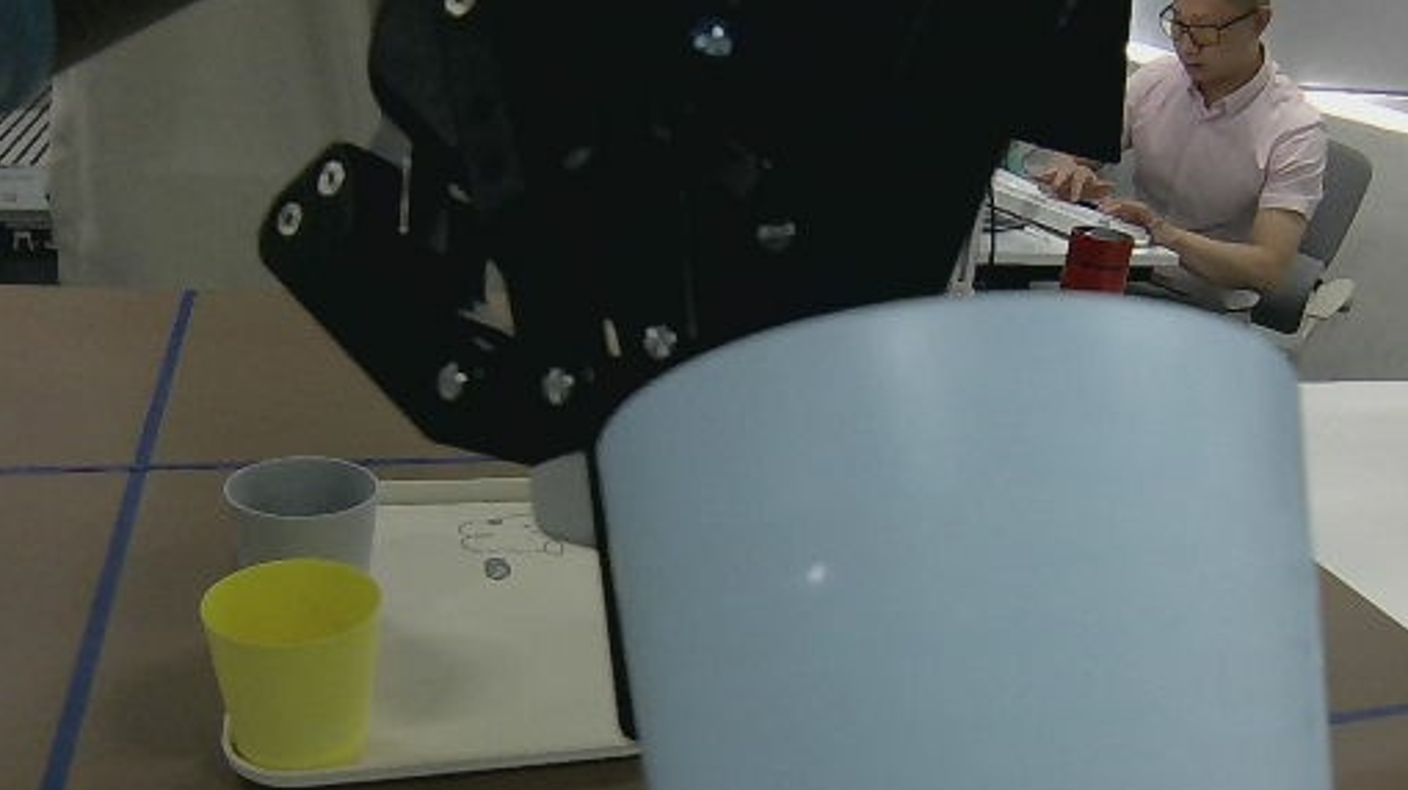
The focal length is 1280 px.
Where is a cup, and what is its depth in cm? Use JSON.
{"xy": [288, 620], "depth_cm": 61.5}
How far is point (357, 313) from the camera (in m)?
0.221
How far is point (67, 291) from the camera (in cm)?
116.1
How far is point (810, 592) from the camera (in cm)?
12.5
